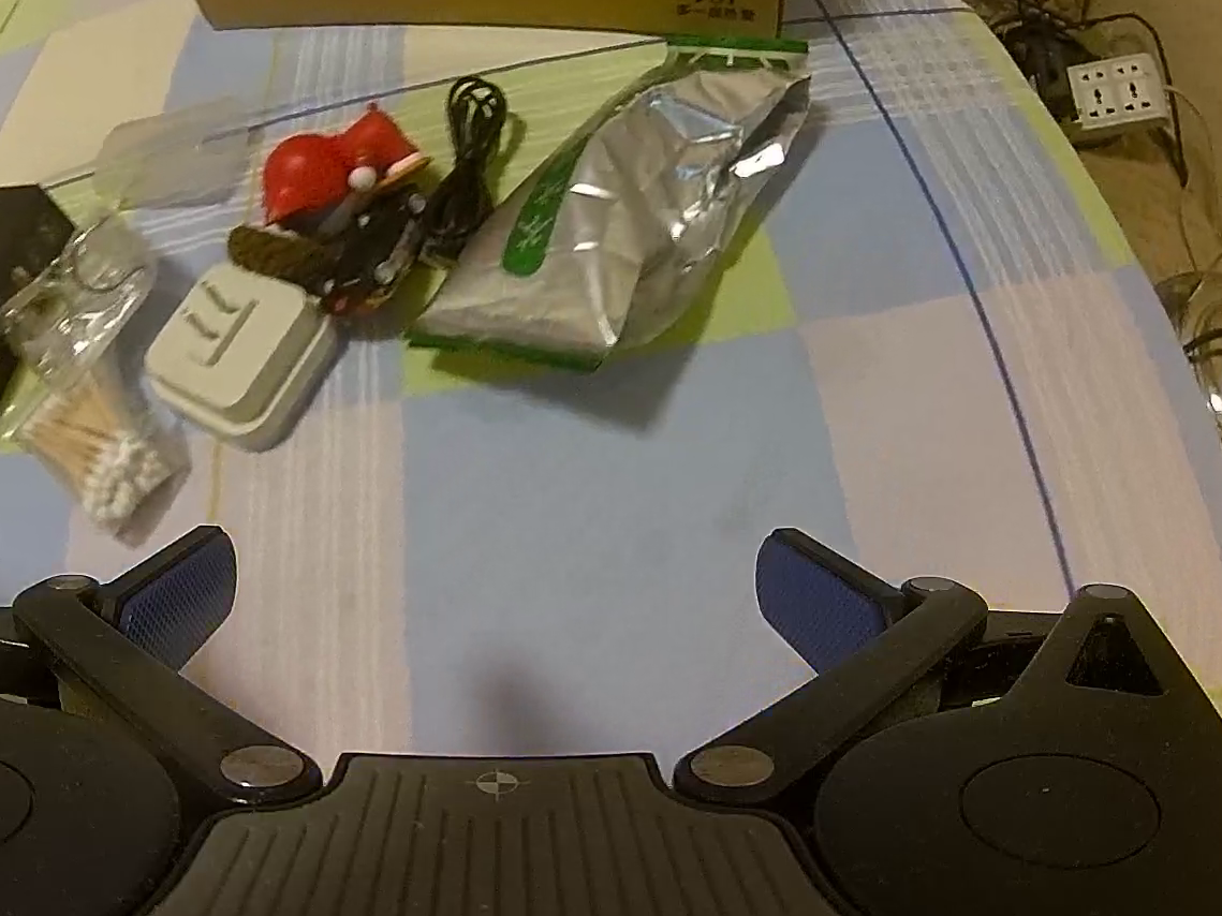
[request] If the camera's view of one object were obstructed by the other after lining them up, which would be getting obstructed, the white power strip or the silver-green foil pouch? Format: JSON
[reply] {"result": "the white power strip"}
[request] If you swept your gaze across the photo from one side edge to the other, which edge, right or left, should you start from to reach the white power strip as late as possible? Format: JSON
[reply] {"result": "left"}
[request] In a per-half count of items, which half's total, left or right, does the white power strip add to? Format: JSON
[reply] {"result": "right"}
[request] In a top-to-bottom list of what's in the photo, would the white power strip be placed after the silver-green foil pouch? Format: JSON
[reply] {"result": "no"}
